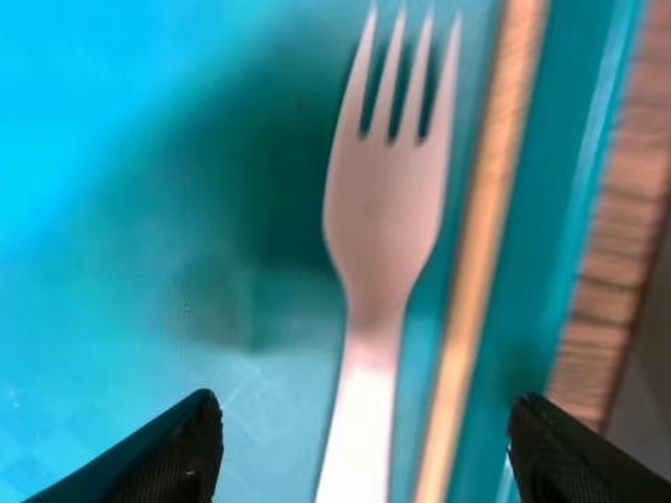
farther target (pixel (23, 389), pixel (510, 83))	pixel (23, 389)
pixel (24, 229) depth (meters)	0.111
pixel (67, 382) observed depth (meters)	0.121
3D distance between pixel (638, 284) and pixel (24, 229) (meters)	0.148
